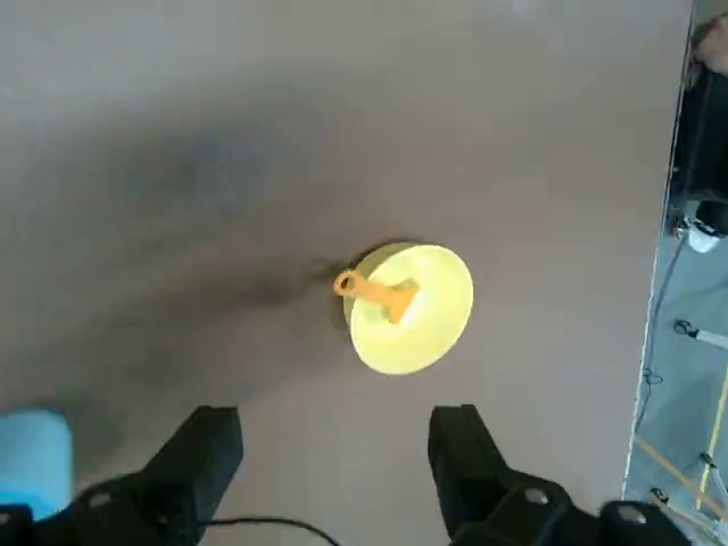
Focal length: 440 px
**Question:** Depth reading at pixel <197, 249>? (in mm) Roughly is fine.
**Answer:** 322

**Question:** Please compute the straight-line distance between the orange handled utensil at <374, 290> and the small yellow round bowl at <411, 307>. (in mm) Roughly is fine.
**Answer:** 75

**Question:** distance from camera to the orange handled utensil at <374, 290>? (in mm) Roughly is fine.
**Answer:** 356

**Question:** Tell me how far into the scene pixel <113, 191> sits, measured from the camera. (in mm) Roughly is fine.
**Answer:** 286

